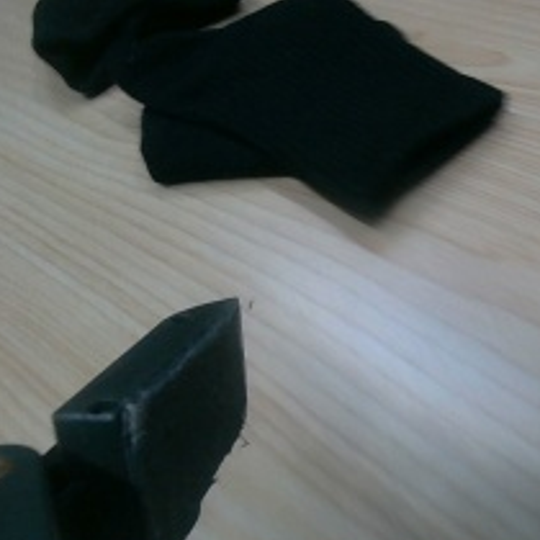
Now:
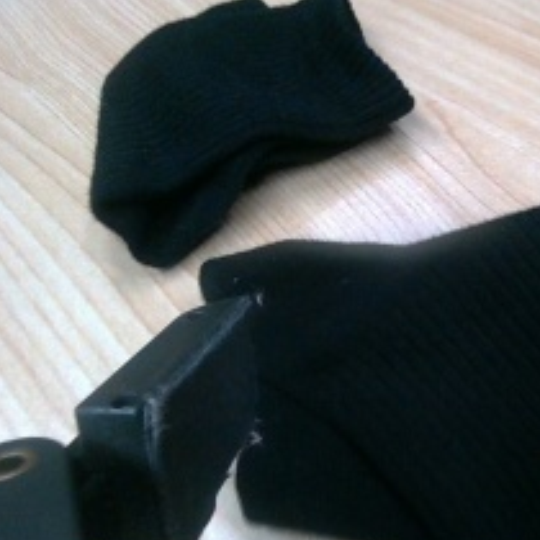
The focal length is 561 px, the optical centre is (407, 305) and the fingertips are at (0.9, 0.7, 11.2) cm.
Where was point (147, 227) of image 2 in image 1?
[77, 65]
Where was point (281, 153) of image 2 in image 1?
[161, 19]
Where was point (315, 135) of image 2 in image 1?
out of view
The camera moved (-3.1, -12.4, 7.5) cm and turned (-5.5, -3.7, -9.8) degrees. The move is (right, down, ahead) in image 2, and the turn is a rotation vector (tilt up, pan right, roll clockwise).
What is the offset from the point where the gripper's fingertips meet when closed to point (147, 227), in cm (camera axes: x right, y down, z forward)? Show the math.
In image 1: (77, 65)
Lens distortion: small
Without the rotation = (77, 65) rotated by (5.5, 3.7, 9.8) degrees = (159, -44)
Parallax in y = -44 - 227 = -271 px
Pixels from centre = -44 - 305 = -349 px
Depth = (focal length * move down - pixels from centre * move ahead) / parallax = (561 * (-12.4) - (-349) * 7.5) / (-271) = (-6956.4 - (-2617.5)) / (-271) = -4338.9 / (-271) = 16.0 cm
Right of the camera = (x - centre x) * depth / focal length = (147 - 407) * 16.0 / 561 = -7.4 cm
Down from the camera = (y - centre y) * depth / focal length = (227 - 305) * 16.0 / 561 = -2.2 cm
Offset = (right, down, depth) - fingertips = (-7.4, -2.2, 16.0) - (0.9, 0.7, 11.2) = (-8.3, -2.9, 4.8) cm
Between the fingers? no
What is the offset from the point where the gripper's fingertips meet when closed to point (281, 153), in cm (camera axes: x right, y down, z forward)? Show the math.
In image 1: (161, 19)
Lens distortion: small
Without the rotation = (161, 19) rotated by (5.5, 3.7, 9.8) degrees = (248, -81)
Parallax in y = -81 - 153 = -234 px
Pixels from centre = -81 - 305 = -386 px
Depth = (focal length * move down - pixels from centre * move ahead) / parallax = (561 * (-12.4) - (-386) * 7.5) / (-234) = (-6956.4 - (-2895)) / (-234) = -4061.4 / (-234) = 17.4 cm
Right of the camera = (x - centre x) * depth / focal length = (281 - 407) * 17.4 / 561 = -3.9 cm
Down from the camera = (y - centre y) * depth / focal length = (153 - 305) * 17.4 / 561 = -4.7 cm
Offset = (right, down, depth) - fingertips = (-3.9, -4.7, 17.4) - (0.9, 0.7, 11.2) = (-4.8, -5.4, 6.2) cm
Between the fingers? no
